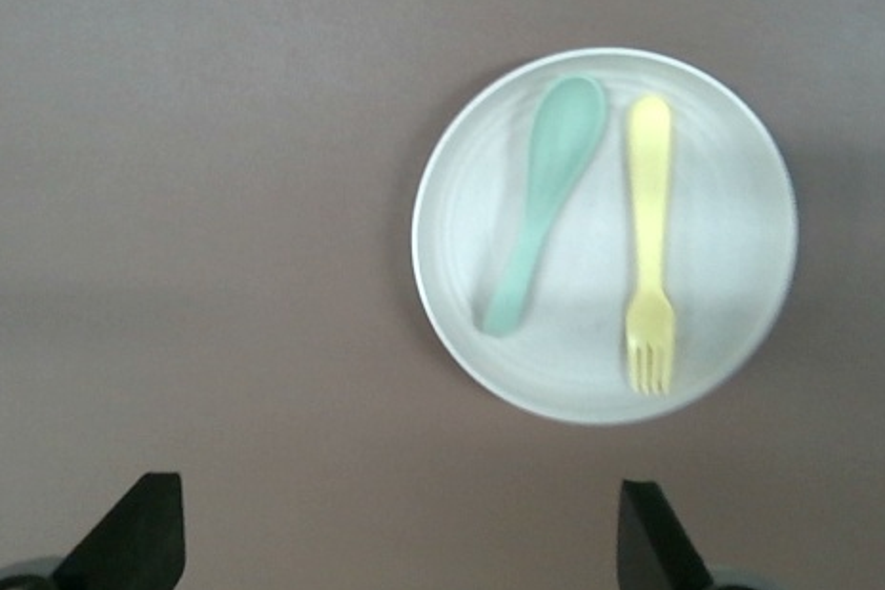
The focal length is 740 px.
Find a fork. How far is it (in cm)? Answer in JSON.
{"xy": [647, 317], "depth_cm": 40.8}
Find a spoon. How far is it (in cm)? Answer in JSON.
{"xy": [571, 113], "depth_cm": 38.7}
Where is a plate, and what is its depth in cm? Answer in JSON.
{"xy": [733, 218], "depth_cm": 40.0}
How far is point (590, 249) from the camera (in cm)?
40.8
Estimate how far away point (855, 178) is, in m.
0.397
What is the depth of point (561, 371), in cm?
42.0
